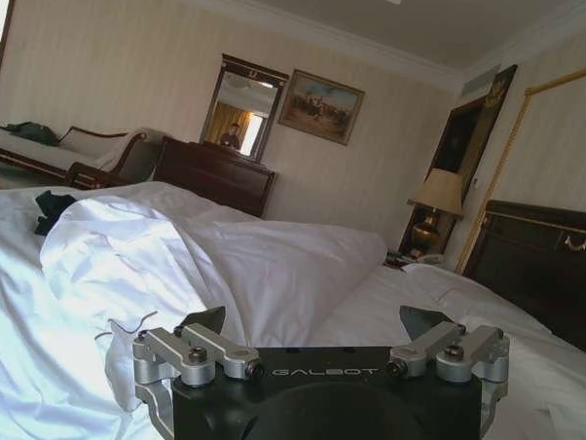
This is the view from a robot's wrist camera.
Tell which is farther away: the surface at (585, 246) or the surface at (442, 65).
surface at (442, 65)

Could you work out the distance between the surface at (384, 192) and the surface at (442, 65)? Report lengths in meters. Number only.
1.43

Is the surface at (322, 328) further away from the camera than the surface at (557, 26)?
no

